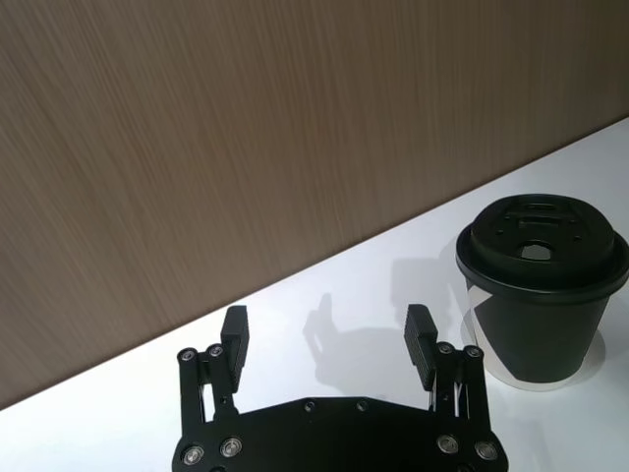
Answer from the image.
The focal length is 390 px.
How big is the depth gap between the point at column 507, row 169 and the point at column 125, row 30? Say it as you would aloud.
Answer: twenty-six centimetres
In this picture, how far from the camera is the point at column 488, row 163? Say it as you would aloud.
Answer: fifty centimetres
how far apart the point at column 206, row 176 and the point at column 312, row 84
Say it as you would aloud.
Answer: thirteen centimetres
Quick one: depth of the point at column 312, row 84? Say it as you would aloud.
Answer: thirty-five centimetres
From where the camera sits, does the point at column 614, row 287 lie nearer than the point at column 59, row 438?
Answer: yep
For this image, determine the depth of the point at column 206, row 176. Say it as you would aloud.
Answer: thirty-four centimetres
What distance is there between the point at column 507, row 169 and the point at column 125, row 30? Say it as you would aloud.
Answer: forty-eight centimetres
